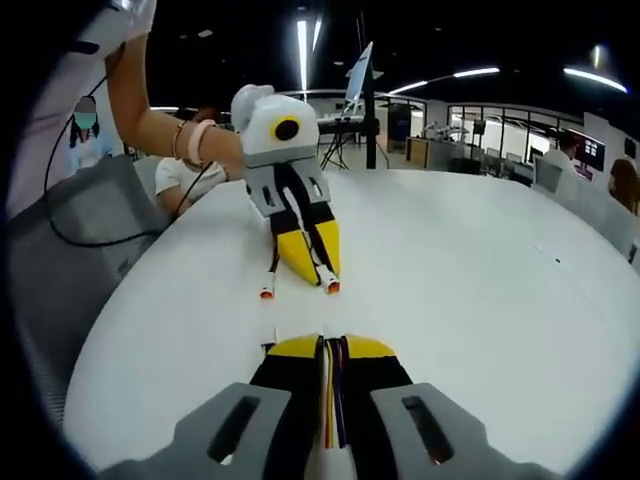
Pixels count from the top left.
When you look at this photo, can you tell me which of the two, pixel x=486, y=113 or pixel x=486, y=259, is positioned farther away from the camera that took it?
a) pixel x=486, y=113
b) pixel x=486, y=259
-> a
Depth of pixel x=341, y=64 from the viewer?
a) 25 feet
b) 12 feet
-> b
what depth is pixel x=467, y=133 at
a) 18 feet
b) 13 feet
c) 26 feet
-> b
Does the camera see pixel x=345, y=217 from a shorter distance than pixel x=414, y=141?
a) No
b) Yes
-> b
